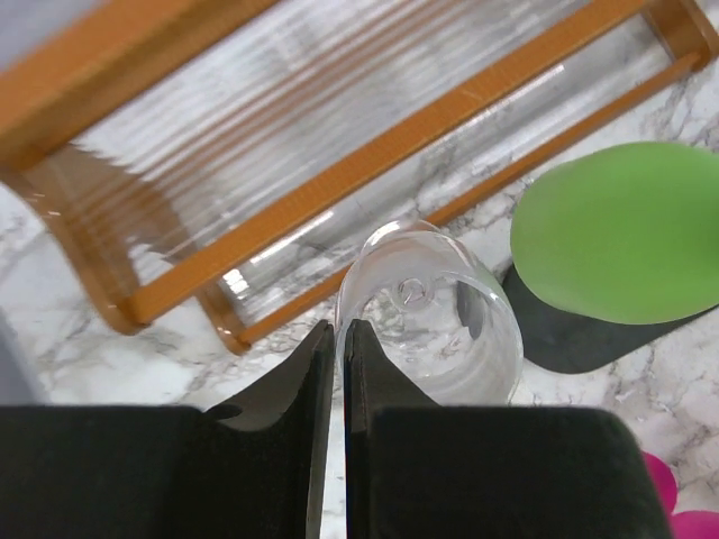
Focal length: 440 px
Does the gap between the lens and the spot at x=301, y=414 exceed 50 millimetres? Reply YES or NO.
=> YES.
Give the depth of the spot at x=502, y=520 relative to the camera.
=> Approx. 29 millimetres.
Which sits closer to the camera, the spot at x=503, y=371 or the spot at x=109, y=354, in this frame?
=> The spot at x=503, y=371.
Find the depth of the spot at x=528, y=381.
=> Approx. 406 millimetres.
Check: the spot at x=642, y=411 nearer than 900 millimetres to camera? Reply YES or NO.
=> YES.
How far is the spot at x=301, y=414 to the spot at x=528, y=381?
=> Approx. 377 millimetres.
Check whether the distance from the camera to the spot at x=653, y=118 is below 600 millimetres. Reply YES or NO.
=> YES.
